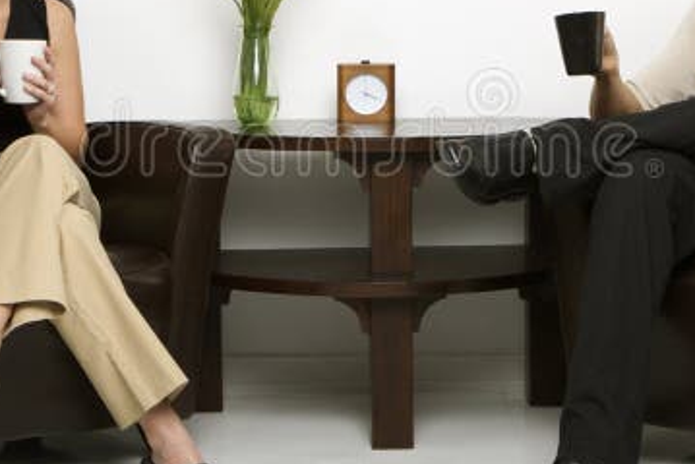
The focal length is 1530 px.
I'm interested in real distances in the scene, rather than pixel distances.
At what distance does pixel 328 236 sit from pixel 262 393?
40cm

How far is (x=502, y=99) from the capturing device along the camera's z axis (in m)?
3.61

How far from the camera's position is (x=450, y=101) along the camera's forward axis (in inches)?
142

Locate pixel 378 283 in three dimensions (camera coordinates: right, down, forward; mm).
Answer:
(62, 101, 3042)

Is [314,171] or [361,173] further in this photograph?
[314,171]

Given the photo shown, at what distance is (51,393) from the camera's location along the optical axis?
271cm

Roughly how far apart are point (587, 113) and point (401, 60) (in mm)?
460

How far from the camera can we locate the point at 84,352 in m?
2.66

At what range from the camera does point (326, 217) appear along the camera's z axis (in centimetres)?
366

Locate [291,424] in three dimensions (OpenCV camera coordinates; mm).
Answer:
(-119, 408, 3290)

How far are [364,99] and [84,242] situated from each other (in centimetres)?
93

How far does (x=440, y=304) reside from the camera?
12.3 feet

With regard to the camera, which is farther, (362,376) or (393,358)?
(362,376)

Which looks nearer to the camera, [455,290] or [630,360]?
[630,360]

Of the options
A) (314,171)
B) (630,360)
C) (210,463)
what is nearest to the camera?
(630,360)

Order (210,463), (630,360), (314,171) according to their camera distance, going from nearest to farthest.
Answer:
1. (630,360)
2. (210,463)
3. (314,171)

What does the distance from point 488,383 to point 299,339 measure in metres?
0.47

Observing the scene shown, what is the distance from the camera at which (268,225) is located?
366cm

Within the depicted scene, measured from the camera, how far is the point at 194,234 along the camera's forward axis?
2.92 meters

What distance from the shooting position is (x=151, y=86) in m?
3.59

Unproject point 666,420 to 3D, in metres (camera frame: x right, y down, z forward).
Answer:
(0.56, 0.33, 2.71)

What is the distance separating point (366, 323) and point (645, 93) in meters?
0.74

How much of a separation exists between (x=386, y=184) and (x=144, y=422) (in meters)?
0.69
